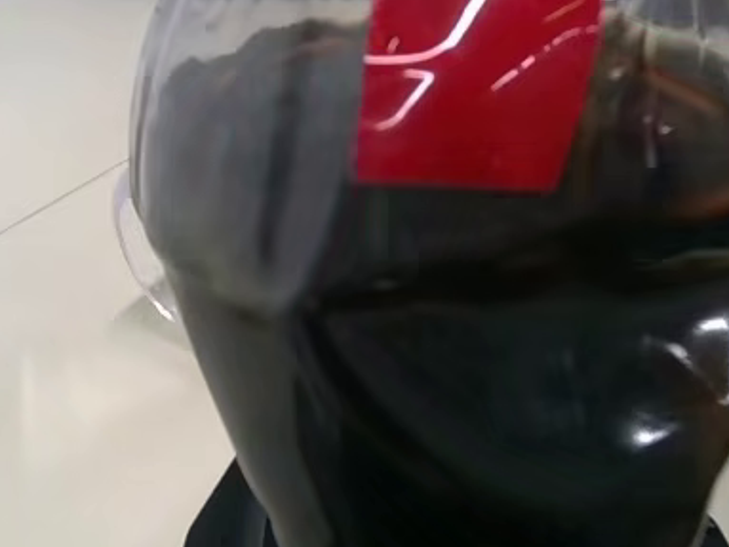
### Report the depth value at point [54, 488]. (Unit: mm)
213 millimeters

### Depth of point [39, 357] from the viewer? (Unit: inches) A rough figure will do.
10 inches

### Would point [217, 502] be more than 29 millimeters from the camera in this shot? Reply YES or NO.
YES

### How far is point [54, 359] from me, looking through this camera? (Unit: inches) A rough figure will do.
10 inches

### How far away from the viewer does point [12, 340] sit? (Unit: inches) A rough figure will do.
11 inches

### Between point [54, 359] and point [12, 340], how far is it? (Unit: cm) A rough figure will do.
2 centimeters

